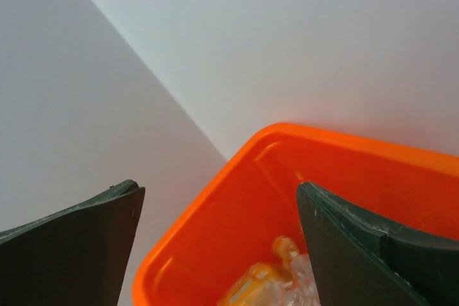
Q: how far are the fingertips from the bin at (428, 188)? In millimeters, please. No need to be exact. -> 218 mm in a straight line.
